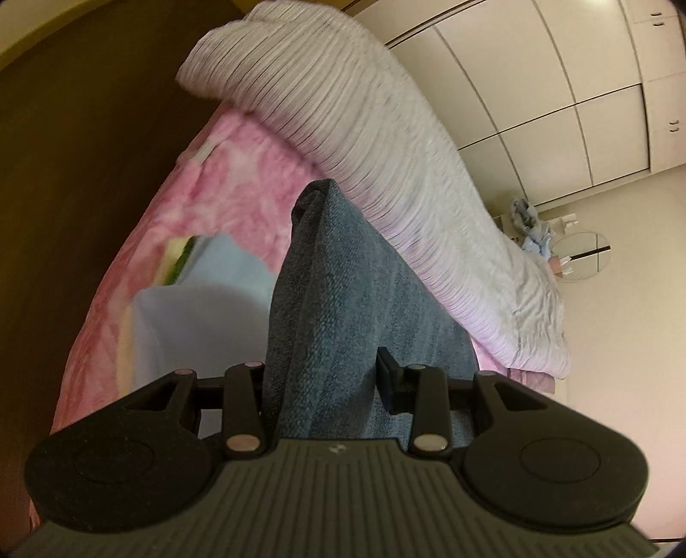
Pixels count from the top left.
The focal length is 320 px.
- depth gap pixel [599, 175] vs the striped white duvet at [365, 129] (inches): 44.8
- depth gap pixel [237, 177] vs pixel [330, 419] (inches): 13.0
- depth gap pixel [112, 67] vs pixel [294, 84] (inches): 12.0
